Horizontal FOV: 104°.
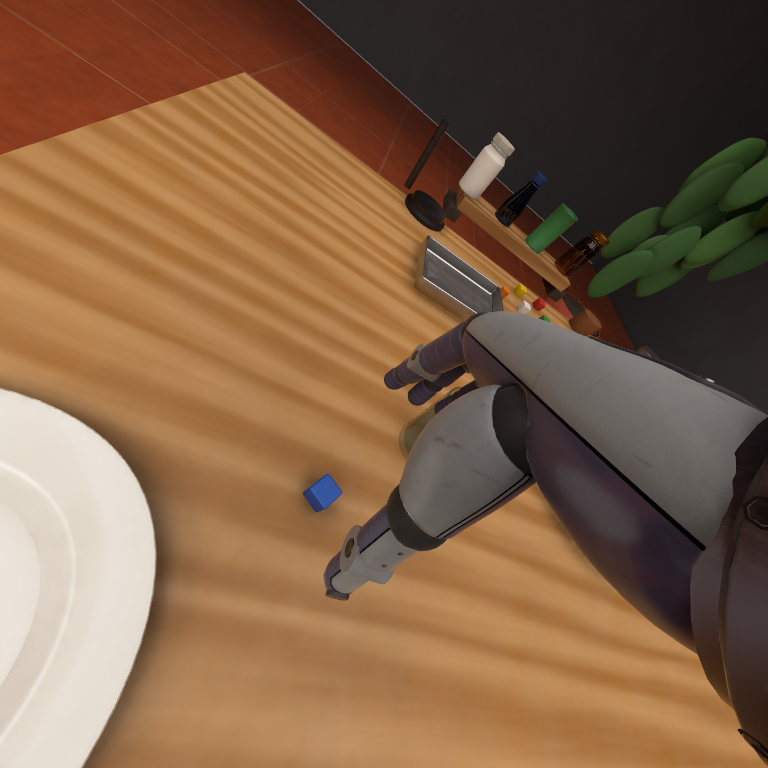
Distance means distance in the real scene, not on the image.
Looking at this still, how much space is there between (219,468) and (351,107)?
12.546 feet

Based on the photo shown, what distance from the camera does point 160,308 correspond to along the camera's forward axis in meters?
0.274

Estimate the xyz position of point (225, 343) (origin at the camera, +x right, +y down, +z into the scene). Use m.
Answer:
(-0.155, -0.040, 0.291)

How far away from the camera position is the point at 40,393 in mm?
204

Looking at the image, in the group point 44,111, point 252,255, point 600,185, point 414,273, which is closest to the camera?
point 252,255

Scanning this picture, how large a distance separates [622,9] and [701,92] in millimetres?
1487

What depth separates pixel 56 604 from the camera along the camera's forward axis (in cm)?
15.9

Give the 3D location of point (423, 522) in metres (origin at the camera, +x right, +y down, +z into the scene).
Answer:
(0.013, 0.044, 0.094)

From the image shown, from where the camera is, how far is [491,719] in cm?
25.6

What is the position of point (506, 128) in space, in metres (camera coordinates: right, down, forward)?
(1.782, -3.717, 4.329)

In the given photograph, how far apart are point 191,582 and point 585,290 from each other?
5368 millimetres

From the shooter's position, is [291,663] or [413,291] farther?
[413,291]

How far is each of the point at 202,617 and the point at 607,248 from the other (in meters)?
2.287

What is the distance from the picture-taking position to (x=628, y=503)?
48mm

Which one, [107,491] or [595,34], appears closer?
[107,491]

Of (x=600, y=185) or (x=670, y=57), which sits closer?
(x=670, y=57)

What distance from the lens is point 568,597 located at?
1.205ft

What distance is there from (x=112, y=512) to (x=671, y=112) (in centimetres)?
661.7

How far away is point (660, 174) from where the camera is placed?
4.473 meters

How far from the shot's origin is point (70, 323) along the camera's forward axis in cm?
23.2

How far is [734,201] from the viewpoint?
1269 mm

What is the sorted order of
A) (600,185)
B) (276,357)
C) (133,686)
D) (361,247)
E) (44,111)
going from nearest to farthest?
1. (133,686)
2. (276,357)
3. (361,247)
4. (44,111)
5. (600,185)

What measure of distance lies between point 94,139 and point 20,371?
29.0 cm
